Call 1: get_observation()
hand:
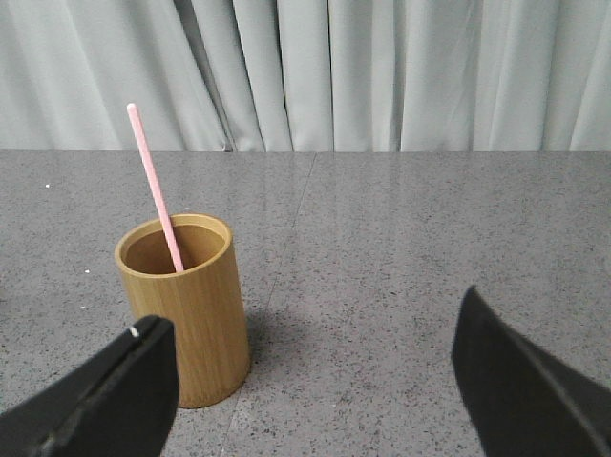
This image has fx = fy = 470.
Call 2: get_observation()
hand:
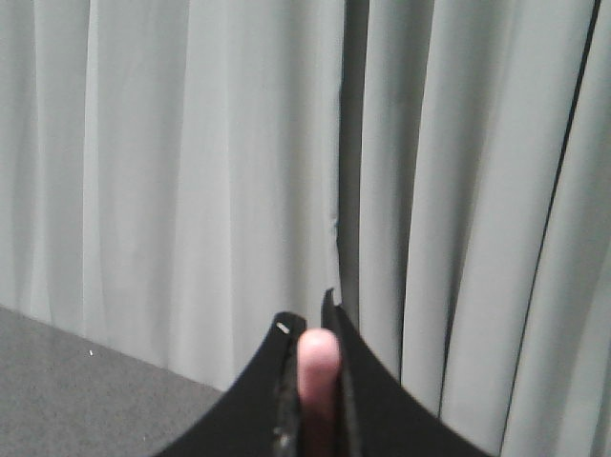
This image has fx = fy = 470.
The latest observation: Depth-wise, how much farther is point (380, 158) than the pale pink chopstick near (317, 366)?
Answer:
486 mm
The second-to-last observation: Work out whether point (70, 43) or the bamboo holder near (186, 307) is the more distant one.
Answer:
Point (70, 43)
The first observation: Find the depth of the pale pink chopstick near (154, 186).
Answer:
357 mm
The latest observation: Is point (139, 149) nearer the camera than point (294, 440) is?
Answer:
No
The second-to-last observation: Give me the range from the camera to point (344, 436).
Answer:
341 mm
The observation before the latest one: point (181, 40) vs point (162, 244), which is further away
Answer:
Point (181, 40)
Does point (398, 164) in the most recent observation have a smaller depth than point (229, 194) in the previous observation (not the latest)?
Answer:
Yes
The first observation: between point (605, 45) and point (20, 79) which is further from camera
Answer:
Point (20, 79)
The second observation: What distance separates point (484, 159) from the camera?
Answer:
545 mm
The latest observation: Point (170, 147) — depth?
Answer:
732 mm
